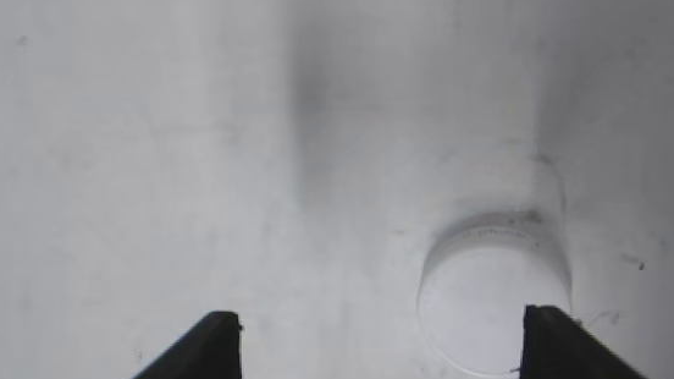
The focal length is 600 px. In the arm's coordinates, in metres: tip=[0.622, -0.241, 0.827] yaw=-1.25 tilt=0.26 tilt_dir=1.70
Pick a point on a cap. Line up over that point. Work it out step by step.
Cap: pixel (493, 298)
Where the gripper would land: (417, 270)
Error right in the image ≈ 0.021 m
Error up in the image ≈ -0.005 m
Image right, in the arm's axes = (cos(yaw), sin(yaw)) = (cos(-1.25), sin(-1.25)) = (0.315, -0.949)
Image up, in the arm's axes = (-sin(yaw), cos(yaw)) = (0.949, 0.315)
Move = error right · image right + error up · image up = 0.021 · (0.315, -0.949) + (-0.005) · (0.949, 0.315) = (0.002, -0.022) m
New position = tip + move = (0.622, -0.241) + (0.002, -0.022) = (0.624, -0.263) m
Distance to move = √(0.002² + (-0.022)²) = 0.022 m
Lined up already (within 0.02 m)? 0.022 ≥ 0.02, so no
